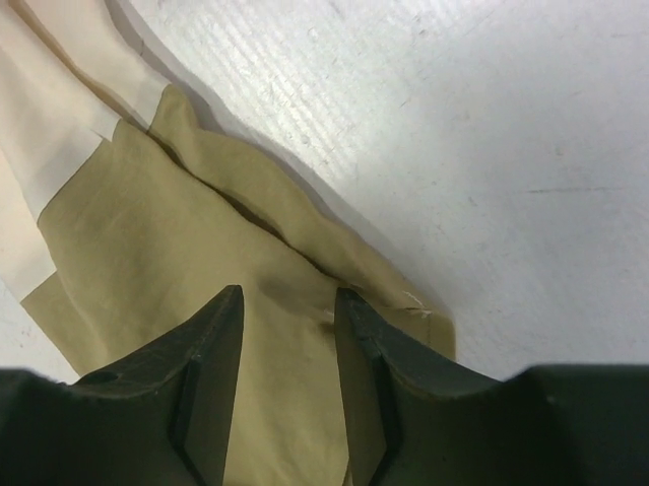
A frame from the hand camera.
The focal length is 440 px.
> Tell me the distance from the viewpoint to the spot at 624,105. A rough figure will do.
approximately 0.11 metres
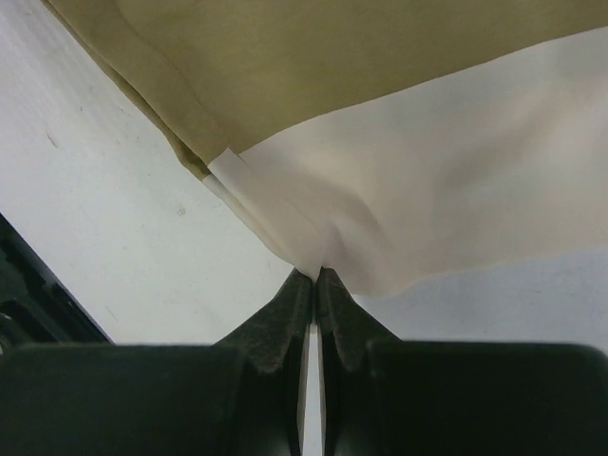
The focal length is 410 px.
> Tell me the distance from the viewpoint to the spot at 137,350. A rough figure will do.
approximately 0.03 metres
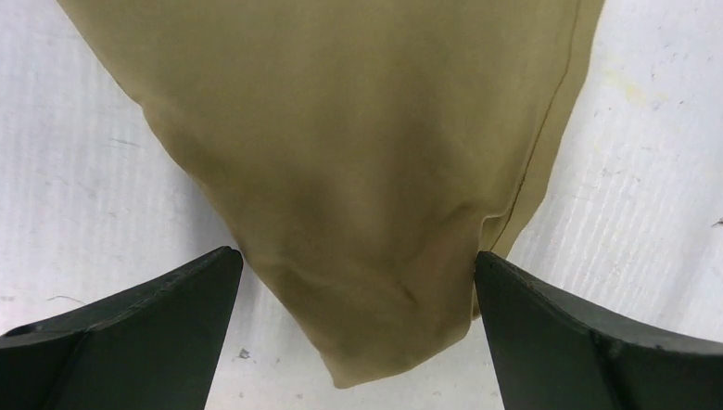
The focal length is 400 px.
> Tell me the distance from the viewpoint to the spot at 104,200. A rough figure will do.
approximately 0.15 metres
